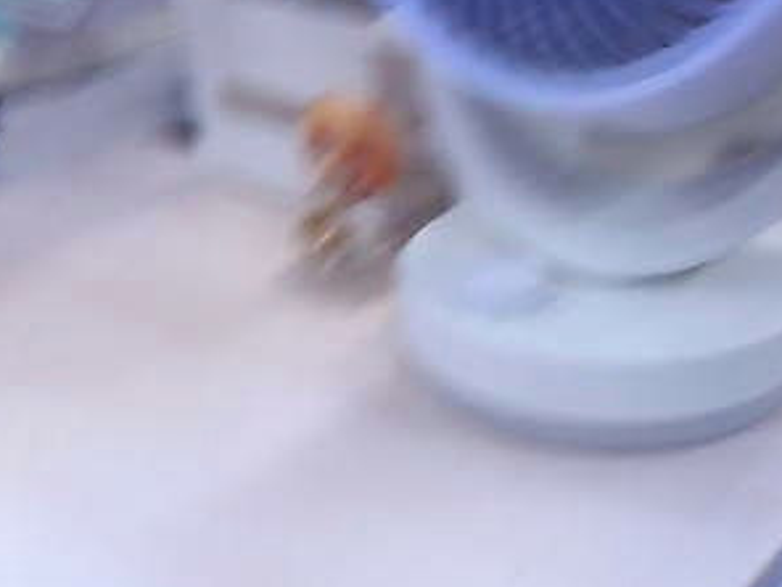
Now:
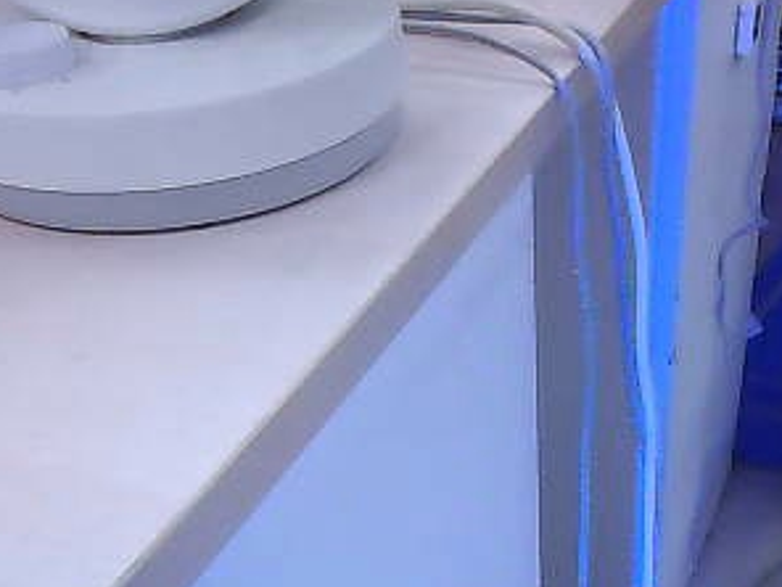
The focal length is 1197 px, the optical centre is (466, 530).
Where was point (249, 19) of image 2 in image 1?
[696, 274]
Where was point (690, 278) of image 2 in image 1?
out of view
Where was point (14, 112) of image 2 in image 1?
[494, 342]
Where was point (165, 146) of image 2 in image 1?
[613, 389]
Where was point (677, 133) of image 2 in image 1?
out of view
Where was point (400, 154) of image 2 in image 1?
out of view
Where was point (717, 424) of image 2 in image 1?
out of view
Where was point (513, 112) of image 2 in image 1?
out of view
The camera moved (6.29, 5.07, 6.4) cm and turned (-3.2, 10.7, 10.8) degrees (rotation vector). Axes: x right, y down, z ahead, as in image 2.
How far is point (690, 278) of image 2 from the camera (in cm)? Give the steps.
Same point in image 1: out of view, so can't triangulate
Depth by eye ≈ 105.2 cm
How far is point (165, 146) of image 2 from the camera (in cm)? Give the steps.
Same point in image 1: (613, 389)
Lens distortion: small
Without the rotation = (613, 389) rotated by (3.2, -10.7, -10.8) degrees = (355, 317)
Disparity in x = 355 − 165 = 190 px
Pixels from centre = 355 − 466 = -111 px
Depth = (focal length × move right − pixels from centre × move ahead) / disparity = (1197 × 6.29 − (-111) × 6.4) / 190 = (7529.13 − (-710.4)) / 190 = 8239.53 / 190 = 43.4 cm
